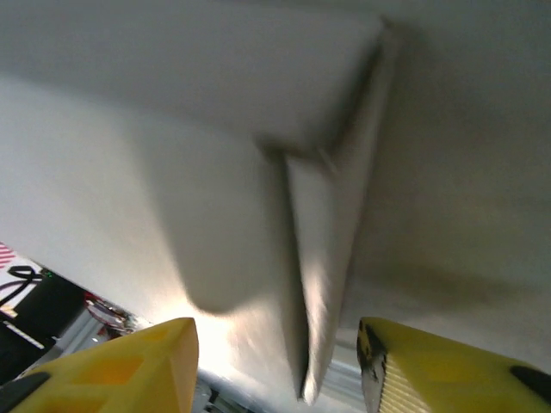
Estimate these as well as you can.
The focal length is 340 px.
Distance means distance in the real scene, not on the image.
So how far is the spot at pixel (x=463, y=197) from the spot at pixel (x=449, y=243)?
A string stretched from the spot at pixel (x=463, y=197) to the spot at pixel (x=449, y=243) would measure 0.6 inches.

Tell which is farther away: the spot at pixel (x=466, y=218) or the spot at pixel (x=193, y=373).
Between the spot at pixel (x=466, y=218) and the spot at pixel (x=193, y=373), the greater distance from the camera belongs to the spot at pixel (x=193, y=373).

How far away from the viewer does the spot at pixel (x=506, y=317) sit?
By my estimate, the spot at pixel (x=506, y=317) is 3.2 inches from the camera.

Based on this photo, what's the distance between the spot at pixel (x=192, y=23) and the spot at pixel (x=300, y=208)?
In the real scene, the spot at pixel (x=192, y=23) and the spot at pixel (x=300, y=208) are separated by 1.5 inches, point to point.

